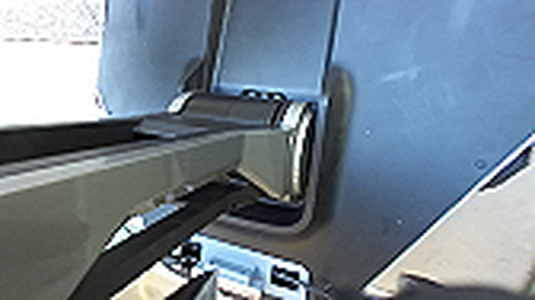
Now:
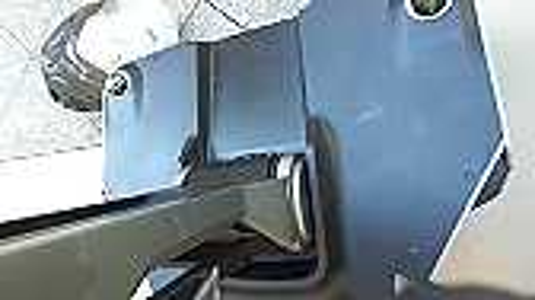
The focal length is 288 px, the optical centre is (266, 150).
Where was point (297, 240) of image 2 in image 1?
[288, 193]
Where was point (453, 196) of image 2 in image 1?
[459, 180]
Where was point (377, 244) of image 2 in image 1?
[366, 209]
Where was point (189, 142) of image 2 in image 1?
[193, 64]
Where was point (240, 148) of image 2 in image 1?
[248, 82]
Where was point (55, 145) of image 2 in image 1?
[50, 33]
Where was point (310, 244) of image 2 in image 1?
[300, 196]
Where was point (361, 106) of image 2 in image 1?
[391, 64]
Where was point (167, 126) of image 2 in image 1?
[172, 38]
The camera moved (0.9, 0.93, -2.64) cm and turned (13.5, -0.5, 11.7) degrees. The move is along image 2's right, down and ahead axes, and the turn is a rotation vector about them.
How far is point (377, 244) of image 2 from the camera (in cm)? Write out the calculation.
In image 1: (366, 209)
Lens distortion: small
With the camera's turn undone = (366, 209) rotated by (-13.5, 0.5, -11.7) degrees = (394, 260)
Parallax in x = 394 − 377 = 17 px
Pixels from centre = 394 − 266 = 128 px
Depth = (focal length × move right − pixels from centre × move ahead) / parallax = (288 × 0.9 − 128 × (-2.64)) / 17 = (259.2 − (-337.92)) / 17 = 597.12 / 17 = 35.1 cm
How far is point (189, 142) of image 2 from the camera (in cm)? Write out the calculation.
In image 1: (193, 64)
Lens distortion: small
With the camera's turn undone = (193, 64) rotated by (-13.5, 0.5, -11.7) degrees = (190, 149)
Parallax in y = 149 − 142 = 7 px, too small to triangulate
Depth by eye ≈ 49.9 cm
